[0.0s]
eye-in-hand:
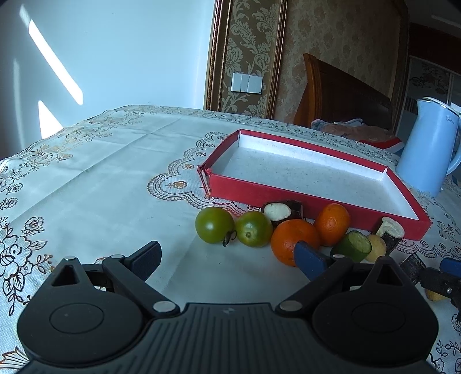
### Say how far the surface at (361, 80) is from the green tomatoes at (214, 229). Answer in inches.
It's about 82.8 inches.

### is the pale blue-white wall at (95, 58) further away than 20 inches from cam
yep

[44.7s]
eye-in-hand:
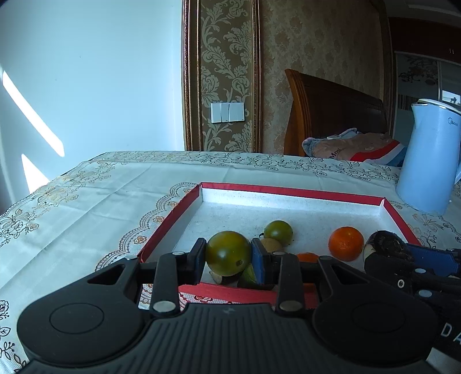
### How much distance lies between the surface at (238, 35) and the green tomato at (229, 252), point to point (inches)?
Close to 40.5 inches.

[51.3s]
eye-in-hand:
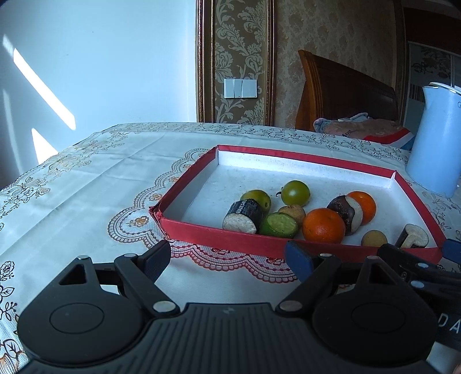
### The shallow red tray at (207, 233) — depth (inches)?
It's about 7.2 inches away.

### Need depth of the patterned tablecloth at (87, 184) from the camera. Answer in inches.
Maybe 12.1 inches.

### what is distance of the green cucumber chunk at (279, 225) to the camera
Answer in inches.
I'd say 7.3 inches.

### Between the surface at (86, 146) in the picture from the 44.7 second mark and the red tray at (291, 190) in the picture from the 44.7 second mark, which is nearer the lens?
It's the red tray at (291, 190) in the picture from the 44.7 second mark.

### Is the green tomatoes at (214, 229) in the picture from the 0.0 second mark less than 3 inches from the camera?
nope

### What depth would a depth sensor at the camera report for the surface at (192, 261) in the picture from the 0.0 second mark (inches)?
Roughly 6.7 inches from the viewpoint.

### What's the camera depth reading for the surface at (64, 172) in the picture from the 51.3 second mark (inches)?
Somewhere near 13.7 inches.

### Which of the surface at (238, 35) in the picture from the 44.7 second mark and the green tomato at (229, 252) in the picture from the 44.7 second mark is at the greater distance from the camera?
The surface at (238, 35) in the picture from the 44.7 second mark, I'd say.

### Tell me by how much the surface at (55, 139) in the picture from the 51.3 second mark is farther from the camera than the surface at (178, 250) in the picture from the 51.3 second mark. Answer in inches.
Roughly 18.2 inches farther from the camera.

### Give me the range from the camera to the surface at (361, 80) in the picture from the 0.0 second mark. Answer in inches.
About 59.2 inches from the camera.

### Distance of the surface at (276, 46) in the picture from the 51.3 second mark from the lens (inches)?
Its depth is about 36.0 inches.

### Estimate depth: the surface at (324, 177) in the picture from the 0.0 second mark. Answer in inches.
Estimated at 13.2 inches.

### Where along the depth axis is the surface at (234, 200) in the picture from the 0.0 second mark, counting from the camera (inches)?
That's 9.6 inches.

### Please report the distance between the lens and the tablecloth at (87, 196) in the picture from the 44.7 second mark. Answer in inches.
15.0 inches from the camera.

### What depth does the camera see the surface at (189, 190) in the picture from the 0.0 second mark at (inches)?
Estimated at 10.3 inches.

